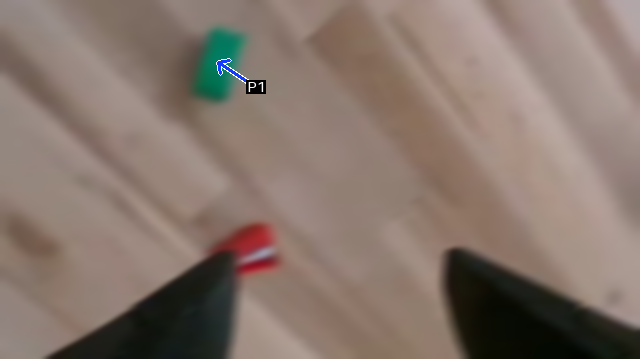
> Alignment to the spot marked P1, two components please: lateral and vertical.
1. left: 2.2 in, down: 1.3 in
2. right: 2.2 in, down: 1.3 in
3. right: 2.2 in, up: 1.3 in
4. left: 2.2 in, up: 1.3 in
4
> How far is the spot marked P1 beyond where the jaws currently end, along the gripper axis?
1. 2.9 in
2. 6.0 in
2
